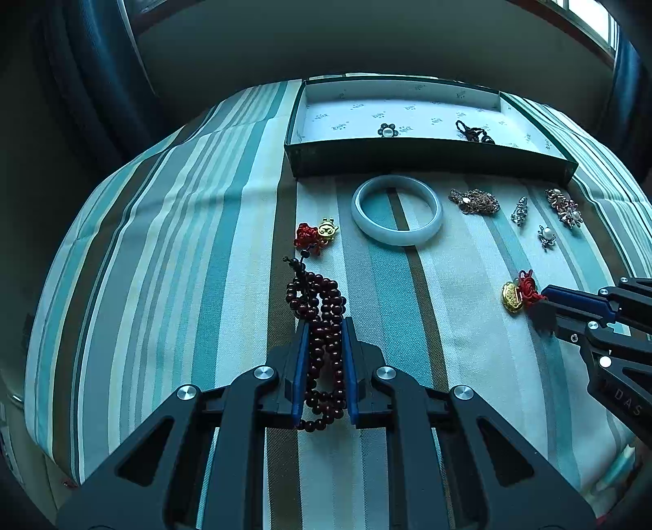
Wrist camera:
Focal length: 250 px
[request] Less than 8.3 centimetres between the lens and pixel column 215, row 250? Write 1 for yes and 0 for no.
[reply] 0
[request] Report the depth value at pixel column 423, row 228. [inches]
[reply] 6
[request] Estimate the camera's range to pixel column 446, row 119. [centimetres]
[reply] 27
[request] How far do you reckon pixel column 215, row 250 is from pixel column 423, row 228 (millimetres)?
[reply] 154
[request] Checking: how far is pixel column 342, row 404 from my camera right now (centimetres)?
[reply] 10
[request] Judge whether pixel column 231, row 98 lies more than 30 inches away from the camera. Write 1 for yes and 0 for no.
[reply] 0
